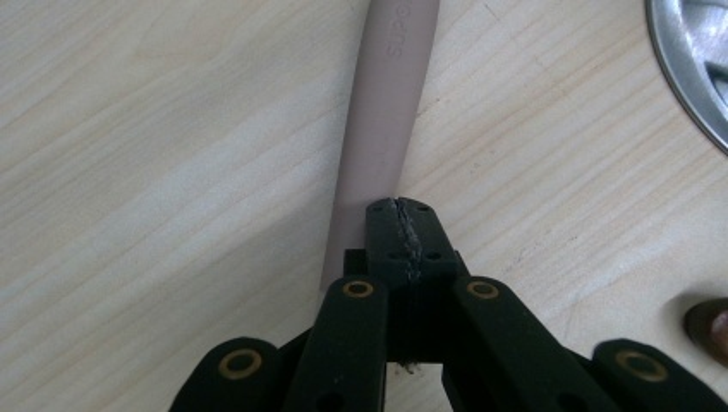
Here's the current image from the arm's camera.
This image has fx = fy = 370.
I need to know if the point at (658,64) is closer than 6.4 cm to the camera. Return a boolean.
false
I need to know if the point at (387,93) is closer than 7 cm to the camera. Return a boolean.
false
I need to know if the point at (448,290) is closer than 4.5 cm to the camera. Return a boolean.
false
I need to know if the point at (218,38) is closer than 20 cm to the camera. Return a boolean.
true
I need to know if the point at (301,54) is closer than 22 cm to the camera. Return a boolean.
true
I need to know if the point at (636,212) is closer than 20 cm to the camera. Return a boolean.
true
